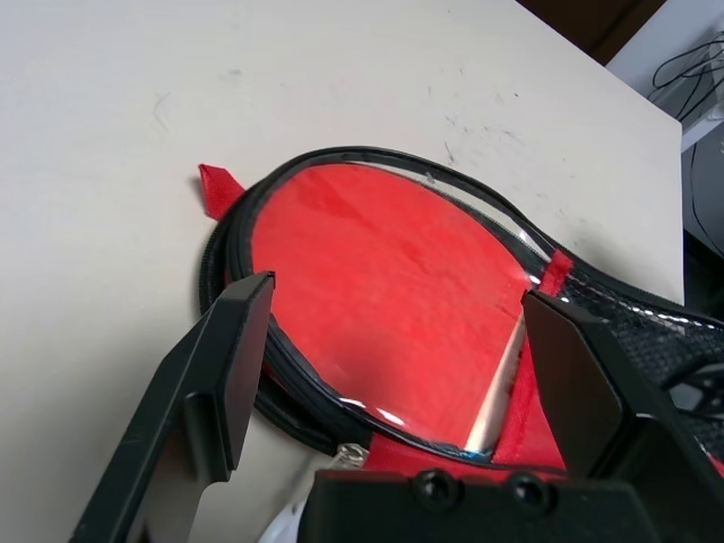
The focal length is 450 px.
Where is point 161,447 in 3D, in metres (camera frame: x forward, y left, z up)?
(0.067, 0.030, -0.026)

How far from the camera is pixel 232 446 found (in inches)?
3.40

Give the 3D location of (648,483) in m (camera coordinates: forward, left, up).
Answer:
(0.078, -0.051, -0.037)

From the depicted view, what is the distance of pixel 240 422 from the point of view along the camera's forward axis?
3.64 inches

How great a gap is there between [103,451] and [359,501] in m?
0.157

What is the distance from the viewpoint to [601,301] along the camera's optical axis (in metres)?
0.286

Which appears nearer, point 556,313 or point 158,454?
point 158,454

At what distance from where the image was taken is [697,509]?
0.068 metres

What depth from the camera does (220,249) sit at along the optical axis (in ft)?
0.727

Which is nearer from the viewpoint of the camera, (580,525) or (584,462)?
(580,525)

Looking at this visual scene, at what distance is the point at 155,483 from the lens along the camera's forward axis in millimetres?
64

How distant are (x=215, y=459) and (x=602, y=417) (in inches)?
2.94

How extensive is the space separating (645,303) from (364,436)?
0.208m

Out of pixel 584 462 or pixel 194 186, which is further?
pixel 194 186

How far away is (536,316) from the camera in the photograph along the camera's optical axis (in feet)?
0.393

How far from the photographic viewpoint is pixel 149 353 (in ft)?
0.646
